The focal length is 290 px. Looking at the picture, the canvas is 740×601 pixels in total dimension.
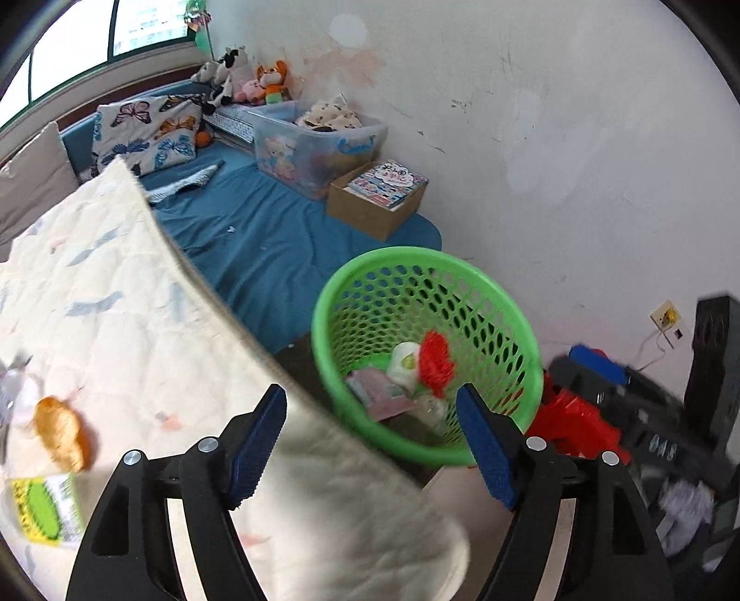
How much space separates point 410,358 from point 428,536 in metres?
0.327

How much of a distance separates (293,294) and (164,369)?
466 mm

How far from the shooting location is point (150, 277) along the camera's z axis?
0.218m

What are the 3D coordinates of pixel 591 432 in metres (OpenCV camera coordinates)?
(0.501, 0.265, 0.455)

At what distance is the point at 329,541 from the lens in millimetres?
136

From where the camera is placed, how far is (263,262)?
2.193 ft

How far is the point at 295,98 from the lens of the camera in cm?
96.0

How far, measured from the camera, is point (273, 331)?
576mm

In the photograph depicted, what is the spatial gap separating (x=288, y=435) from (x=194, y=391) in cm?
7.7

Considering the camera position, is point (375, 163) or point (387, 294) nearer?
point (387, 294)

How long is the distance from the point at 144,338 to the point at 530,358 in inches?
16.05

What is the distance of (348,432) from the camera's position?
0.610ft

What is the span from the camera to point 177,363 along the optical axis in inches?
7.12

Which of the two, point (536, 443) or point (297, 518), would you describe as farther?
point (297, 518)

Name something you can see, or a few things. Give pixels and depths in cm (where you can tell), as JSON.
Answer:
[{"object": "pink snack wrapper", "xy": [377, 393], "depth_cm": 37.2}, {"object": "red plastic stool", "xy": [573, 426], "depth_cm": 49.4}, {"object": "green perforated basket", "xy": [370, 272], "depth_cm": 35.2}, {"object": "green-labelled packet", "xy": [44, 511]}, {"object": "white cup", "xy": [404, 359], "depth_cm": 46.5}, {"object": "cream quilt", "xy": [115, 323]}]

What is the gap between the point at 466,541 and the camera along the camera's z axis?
5.82 inches

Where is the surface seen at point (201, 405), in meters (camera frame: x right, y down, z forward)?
(-0.118, 0.064, 0.169)

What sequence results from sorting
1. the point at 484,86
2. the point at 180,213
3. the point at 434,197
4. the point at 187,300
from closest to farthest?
the point at 187,300 → the point at 484,86 → the point at 180,213 → the point at 434,197
